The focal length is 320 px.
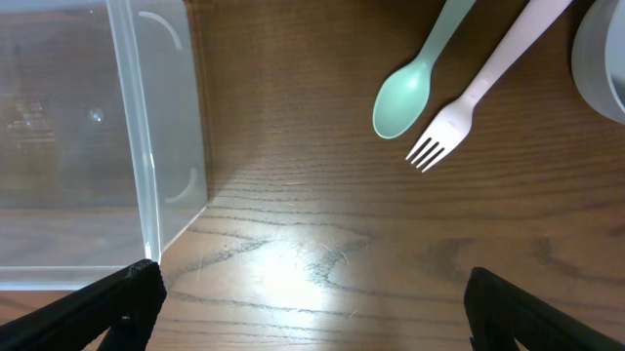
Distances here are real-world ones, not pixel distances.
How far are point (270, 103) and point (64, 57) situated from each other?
0.165 metres

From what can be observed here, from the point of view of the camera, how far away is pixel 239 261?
10.54 inches

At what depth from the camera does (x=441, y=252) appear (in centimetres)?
25.0

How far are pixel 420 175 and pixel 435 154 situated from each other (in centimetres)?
1.8

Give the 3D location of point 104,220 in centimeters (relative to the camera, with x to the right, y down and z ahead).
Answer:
(-17.6, 4.0, 27.0)

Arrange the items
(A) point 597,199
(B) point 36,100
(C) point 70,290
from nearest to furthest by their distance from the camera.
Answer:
1. (A) point 597,199
2. (B) point 36,100
3. (C) point 70,290

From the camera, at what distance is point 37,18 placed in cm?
23.8

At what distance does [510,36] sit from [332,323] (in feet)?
0.843

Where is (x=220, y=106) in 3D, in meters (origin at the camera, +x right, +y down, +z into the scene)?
(-0.068, -0.052, 0.242)

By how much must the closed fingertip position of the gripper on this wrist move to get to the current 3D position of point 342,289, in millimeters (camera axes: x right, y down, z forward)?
(27, 61, 170)

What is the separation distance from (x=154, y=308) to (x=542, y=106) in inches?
10.26

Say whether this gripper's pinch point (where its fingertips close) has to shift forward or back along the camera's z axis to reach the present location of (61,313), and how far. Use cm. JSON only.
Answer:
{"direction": "back", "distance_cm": 3.1}

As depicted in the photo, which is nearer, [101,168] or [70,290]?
[101,168]

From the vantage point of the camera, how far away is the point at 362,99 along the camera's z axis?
231 mm

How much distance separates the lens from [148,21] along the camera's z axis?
0.232m

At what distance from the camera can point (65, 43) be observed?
241mm

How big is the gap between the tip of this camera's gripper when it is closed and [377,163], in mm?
160

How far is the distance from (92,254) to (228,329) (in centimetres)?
13.7

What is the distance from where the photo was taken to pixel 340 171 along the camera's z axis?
244mm

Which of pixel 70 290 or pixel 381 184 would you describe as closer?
pixel 381 184

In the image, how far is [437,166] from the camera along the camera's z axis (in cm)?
23.6

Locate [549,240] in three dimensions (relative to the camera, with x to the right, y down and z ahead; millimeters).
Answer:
(183, 51, 240)

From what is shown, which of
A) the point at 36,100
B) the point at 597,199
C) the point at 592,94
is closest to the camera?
the point at 592,94

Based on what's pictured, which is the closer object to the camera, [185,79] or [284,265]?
[185,79]

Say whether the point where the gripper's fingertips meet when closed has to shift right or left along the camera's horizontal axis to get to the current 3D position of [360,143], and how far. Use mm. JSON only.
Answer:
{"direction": "right", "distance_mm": 39}

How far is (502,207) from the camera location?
9.38 inches

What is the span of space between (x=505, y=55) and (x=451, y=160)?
7.9 cm
